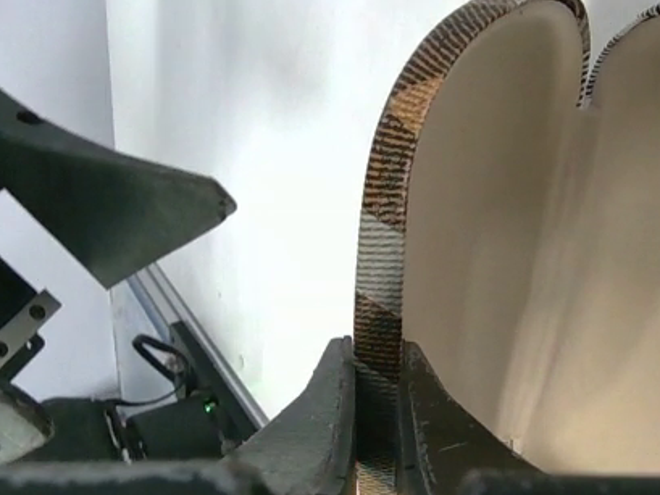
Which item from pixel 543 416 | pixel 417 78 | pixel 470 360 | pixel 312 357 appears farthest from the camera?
pixel 312 357

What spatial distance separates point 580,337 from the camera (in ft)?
0.61

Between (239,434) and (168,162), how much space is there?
20.7 cm

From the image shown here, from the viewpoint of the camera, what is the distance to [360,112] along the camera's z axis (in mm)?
267

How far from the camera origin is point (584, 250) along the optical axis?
18.0 centimetres

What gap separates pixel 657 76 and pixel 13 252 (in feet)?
2.09

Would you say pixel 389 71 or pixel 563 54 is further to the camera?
pixel 389 71

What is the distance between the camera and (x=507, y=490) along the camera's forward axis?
0.04 meters

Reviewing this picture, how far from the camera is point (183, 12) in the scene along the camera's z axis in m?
0.41

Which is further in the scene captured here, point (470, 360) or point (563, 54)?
point (470, 360)

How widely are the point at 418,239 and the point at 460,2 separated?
0.352 feet

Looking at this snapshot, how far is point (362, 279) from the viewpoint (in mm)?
117

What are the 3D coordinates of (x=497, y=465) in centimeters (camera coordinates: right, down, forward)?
(2.1, 2.7, 7.6)

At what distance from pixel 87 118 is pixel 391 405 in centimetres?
57.1

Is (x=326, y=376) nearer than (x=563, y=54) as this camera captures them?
Yes

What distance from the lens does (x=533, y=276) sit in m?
0.19

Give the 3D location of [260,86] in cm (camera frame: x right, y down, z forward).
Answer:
(-3.6, -8.4, 33.9)

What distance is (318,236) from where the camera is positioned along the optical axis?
1.031 feet

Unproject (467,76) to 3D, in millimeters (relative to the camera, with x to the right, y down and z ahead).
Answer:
(27, -34, 125)

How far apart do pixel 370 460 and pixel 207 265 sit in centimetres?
34.7

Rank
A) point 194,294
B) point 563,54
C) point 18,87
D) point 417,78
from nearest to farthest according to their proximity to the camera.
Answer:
point 417,78 < point 563,54 < point 194,294 < point 18,87

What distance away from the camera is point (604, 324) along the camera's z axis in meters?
0.18

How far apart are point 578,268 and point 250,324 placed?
26.0 centimetres
